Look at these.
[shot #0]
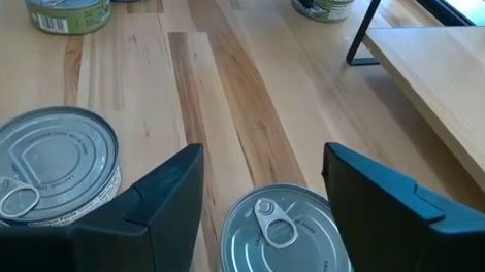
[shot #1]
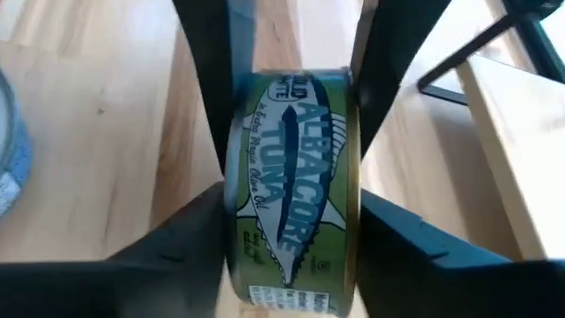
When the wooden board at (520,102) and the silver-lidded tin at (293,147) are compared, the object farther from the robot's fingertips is the wooden board.
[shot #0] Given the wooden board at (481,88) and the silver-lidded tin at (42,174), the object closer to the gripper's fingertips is the silver-lidded tin.
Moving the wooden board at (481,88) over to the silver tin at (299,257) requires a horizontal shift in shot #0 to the left.
